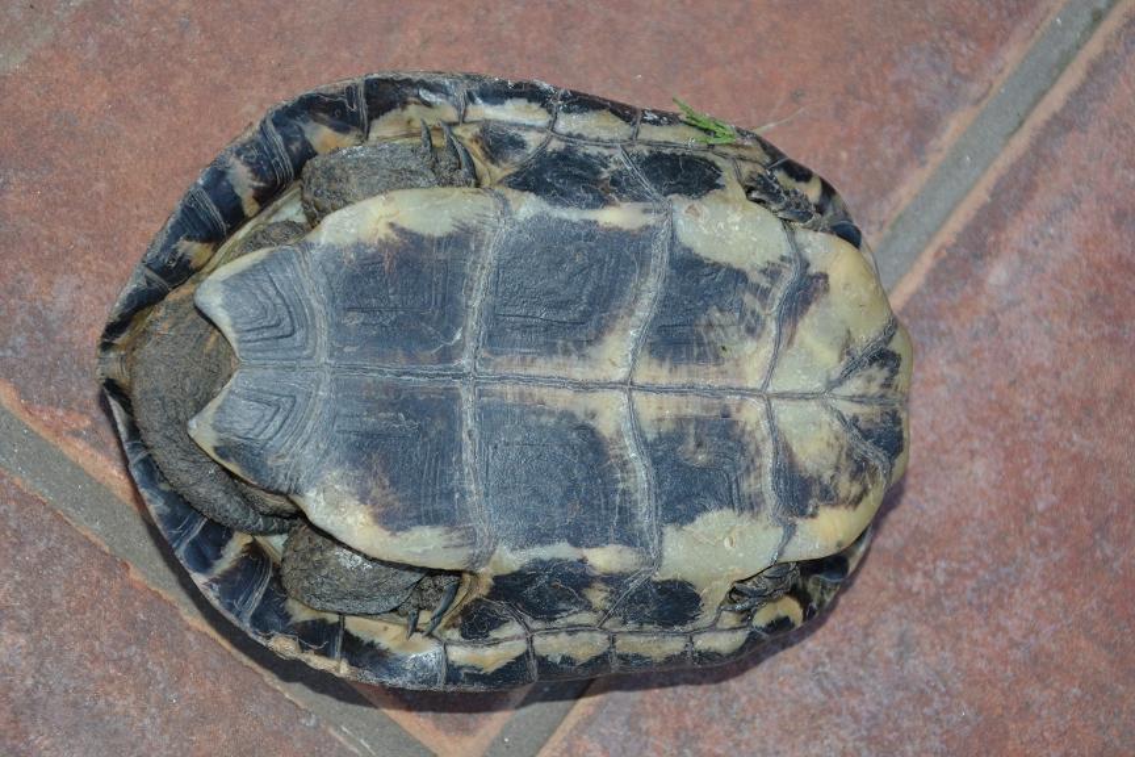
Does the turtle shell have a width larger than 0.05 meters? (yes/no)
Yes.
Let me know the depth of the turtle shell. Measure in m.
0.384 meters.
